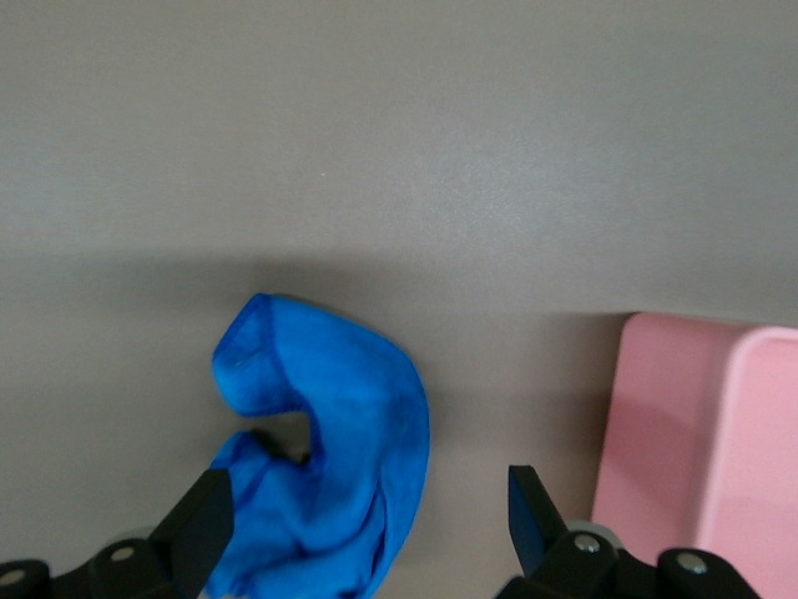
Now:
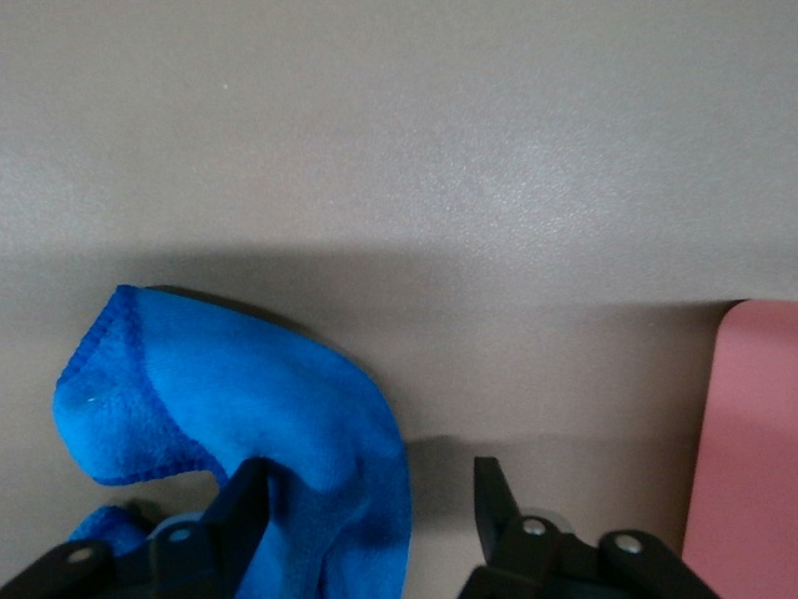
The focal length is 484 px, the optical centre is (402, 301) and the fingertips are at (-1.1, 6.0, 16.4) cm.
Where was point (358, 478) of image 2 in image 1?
[400, 411]
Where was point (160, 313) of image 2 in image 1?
[285, 312]
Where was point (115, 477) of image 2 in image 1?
[250, 411]
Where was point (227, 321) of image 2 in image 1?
[323, 318]
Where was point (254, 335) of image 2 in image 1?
[341, 325]
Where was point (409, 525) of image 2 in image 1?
[428, 447]
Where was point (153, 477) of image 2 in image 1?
[271, 413]
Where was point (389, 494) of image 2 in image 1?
[417, 427]
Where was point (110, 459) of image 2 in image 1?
[248, 400]
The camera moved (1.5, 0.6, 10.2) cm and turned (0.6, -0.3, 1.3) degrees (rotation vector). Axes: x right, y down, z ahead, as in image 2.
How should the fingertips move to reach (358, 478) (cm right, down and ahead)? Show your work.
In image 1: (400, 411)
Lens distortion: small
Corrected for the turn = (400, 411) rotated by (-0.6, 0.3, -1.3) degrees = (405, 416)
Parallax in y = 416 - 478 = -62 px
Pixels from centre = 416 - 301 = 115 px
Depth = (focal length * move down - pixels from centre * move ahead) / parallax = (484 * 0.6 - 115 * 10.2) / (-62) = (290.4 - 1173) / (-62) = -882.6 / (-62) = 14.2 cm
Right of the camera = (x - centre x) * depth / focal length = (358 - 402) * 14.2 / 484 = -1.3 cm
Down from the camera = (y - centre y) * depth / focal length = (478 - 301) * 14.2 / 484 = 5.2 cm
Offset = (right, down, depth) - fingertips = (-1.3, 5.2, 14.2) - (-1.1, 6.0, 16.4) = (-0.2, -0.8, -2.2) cm
If I closed now, would that point be between the fingertips? maybe
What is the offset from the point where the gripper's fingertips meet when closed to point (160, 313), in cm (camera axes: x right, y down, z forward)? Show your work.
In image 1: (285, 312)
Lens distortion: small
Corrected for the turn = (285, 312) rotated by (-0.6, 0.3, -1.3) degrees = (288, 320)
Parallax in x = 288 - 160 = 128 px
Pixels from centre = 288 - 402 = -114 px
Depth = (focal length * move right - pixels from centre * move ahead) / parallax = (484 * 1.5 - (-114) * 10.2) / 128 = (726 - (-1162.8)) / 128 = 1888.8 / 128 = 14.8 cm
Right of the camera = (x - centre x) * depth / focal length = (160 - 402) * 14.8 / 484 = -7.4 cm
Down from the camera = (y - centre y) * depth / focal length = (313 - 301) * 14.8 / 484 = 0.4 cm
Offset = (right, down, depth) - fingertips = (-7.4, 0.4, 14.8) - (-1.1, 6.0, 16.4) = (-6.3, -5.6, -1.6) cm
If I closed now, would that point be between the fingertips? no
